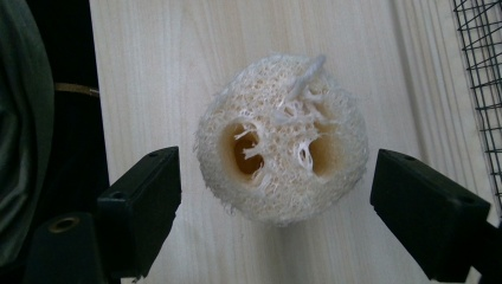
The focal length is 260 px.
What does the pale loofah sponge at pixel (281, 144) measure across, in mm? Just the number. 60
